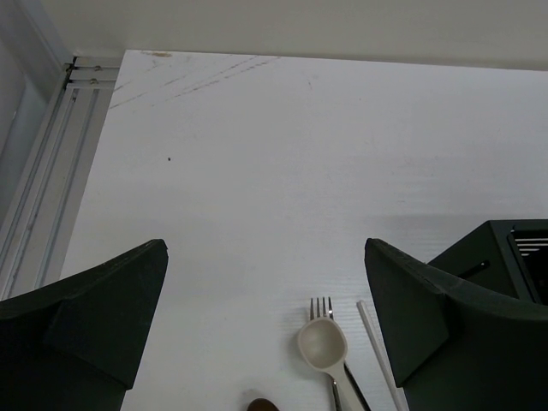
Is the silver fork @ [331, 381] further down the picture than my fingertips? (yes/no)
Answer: yes
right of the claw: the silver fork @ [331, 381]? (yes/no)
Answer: yes
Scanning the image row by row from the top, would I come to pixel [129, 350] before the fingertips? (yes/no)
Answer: no
